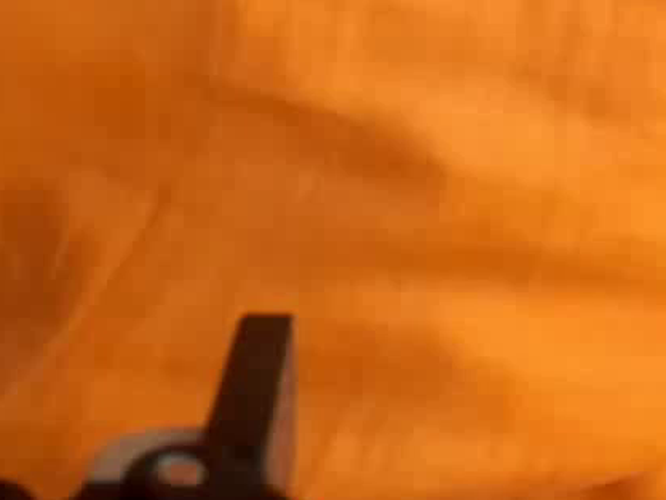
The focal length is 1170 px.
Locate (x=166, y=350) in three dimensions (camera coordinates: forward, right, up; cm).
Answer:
(25.7, -3.6, -2.2)

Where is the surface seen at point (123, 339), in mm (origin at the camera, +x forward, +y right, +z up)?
(255, -45, -19)

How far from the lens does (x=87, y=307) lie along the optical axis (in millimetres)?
251

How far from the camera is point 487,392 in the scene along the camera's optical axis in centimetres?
26.2

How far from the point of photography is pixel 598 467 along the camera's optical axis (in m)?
0.275

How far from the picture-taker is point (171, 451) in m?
0.118

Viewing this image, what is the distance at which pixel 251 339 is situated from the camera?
146mm

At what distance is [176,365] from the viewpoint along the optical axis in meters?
0.258

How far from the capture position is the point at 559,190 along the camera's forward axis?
0.240 m

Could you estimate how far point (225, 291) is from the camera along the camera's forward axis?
0.826ft

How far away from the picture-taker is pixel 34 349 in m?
0.255

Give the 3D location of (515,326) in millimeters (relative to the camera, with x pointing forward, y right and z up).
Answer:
(257, 40, -17)

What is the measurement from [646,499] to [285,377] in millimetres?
166
